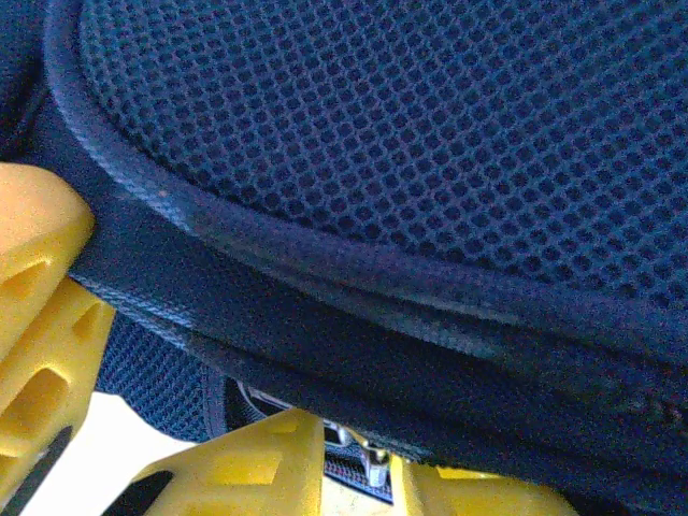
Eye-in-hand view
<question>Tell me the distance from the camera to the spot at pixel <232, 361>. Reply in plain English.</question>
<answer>Estimated at 6.2 centimetres.</answer>
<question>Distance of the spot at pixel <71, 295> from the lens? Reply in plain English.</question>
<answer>Depth: 6.7 centimetres.</answer>
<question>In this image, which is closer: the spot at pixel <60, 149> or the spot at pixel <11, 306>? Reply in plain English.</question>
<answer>Looks like the spot at pixel <11, 306>.</answer>
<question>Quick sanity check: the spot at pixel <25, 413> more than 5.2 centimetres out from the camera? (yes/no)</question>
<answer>Yes.</answer>
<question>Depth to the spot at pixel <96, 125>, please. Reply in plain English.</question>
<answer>6.9 centimetres.</answer>
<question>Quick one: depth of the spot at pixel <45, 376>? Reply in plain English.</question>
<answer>6.9 centimetres.</answer>
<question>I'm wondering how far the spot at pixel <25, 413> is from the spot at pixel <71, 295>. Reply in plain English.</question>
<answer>They're about 2.1 centimetres apart.</answer>
